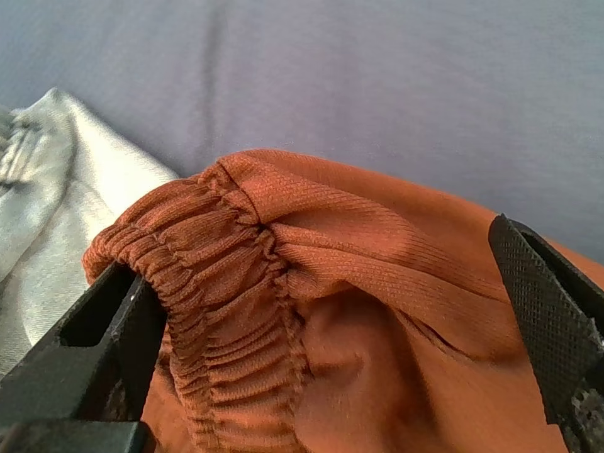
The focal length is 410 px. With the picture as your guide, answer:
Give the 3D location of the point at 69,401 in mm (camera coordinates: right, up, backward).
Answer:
(-35, -26, -61)

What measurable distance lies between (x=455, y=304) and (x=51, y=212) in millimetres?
235

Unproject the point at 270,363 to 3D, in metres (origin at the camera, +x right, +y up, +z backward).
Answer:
(-0.009, -0.039, -0.115)

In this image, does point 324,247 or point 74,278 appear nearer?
point 324,247

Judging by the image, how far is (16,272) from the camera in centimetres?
23.9

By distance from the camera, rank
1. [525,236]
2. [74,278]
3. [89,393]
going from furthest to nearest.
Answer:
[74,278] → [525,236] → [89,393]

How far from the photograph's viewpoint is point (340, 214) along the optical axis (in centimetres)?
11.9

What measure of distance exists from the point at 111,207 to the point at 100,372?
19.2 cm

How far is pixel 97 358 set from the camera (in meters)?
0.068

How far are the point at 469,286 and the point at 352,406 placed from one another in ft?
0.170

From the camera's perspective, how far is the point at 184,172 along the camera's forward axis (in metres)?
0.231

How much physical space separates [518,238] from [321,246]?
50 millimetres

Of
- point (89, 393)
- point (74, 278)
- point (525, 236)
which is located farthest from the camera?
point (74, 278)

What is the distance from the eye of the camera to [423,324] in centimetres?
12.6

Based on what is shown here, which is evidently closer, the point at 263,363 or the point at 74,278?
the point at 263,363

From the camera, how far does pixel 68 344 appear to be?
7.5 cm

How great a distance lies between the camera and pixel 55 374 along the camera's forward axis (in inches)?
2.58

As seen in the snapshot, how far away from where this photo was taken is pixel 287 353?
119 mm

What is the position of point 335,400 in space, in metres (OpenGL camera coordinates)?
(0.010, -0.053, -0.124)

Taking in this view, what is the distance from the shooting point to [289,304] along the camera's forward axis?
12.0 cm

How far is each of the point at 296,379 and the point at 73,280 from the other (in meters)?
0.178

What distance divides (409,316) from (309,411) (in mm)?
42
